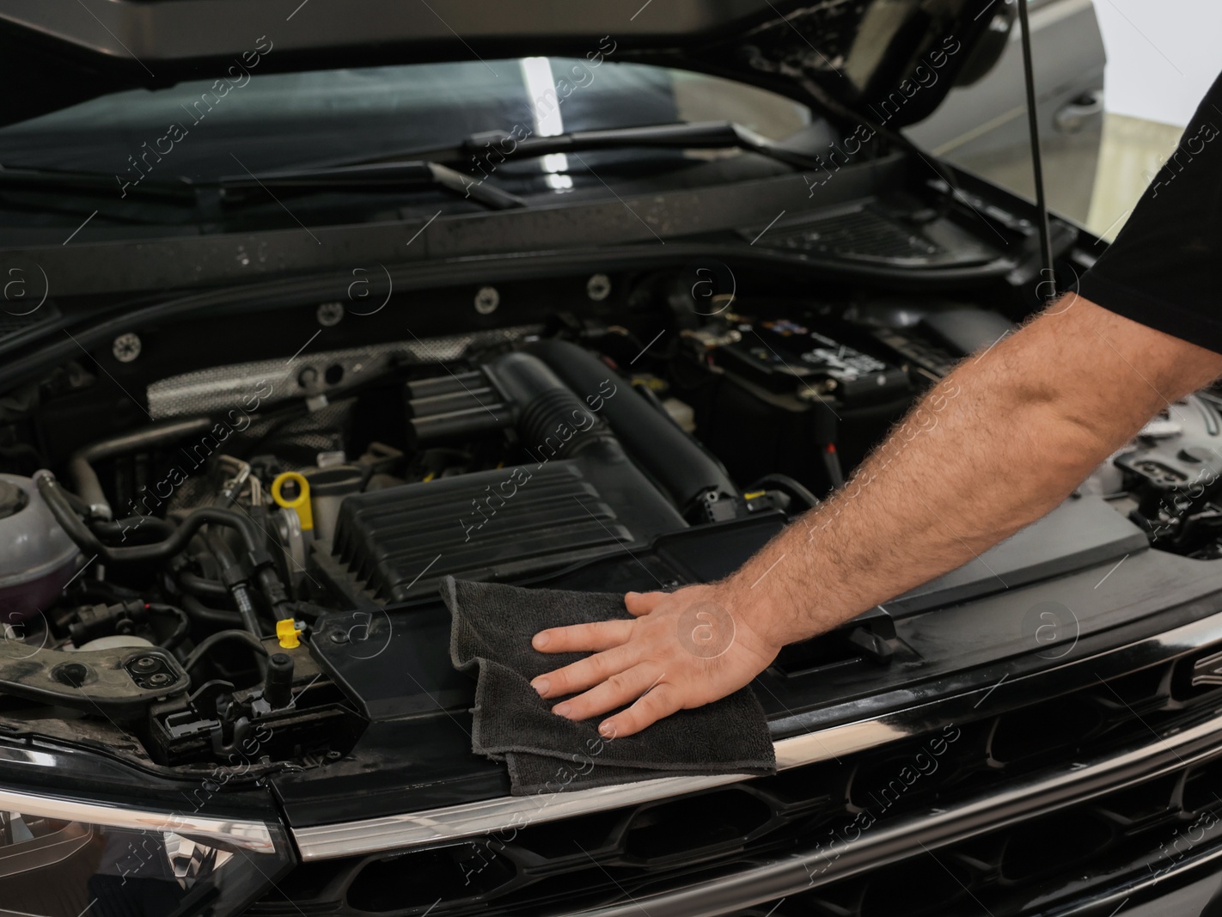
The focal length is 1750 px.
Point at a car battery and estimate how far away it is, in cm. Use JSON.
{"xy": [809, 364], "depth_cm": 213.0}
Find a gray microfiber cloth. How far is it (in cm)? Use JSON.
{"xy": [565, 738], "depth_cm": 155.2}
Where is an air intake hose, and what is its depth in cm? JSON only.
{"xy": [639, 426], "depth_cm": 200.5}
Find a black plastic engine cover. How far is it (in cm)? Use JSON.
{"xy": [499, 524], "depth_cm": 180.8}
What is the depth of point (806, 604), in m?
1.623
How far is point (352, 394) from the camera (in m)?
2.162
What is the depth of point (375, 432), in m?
2.204
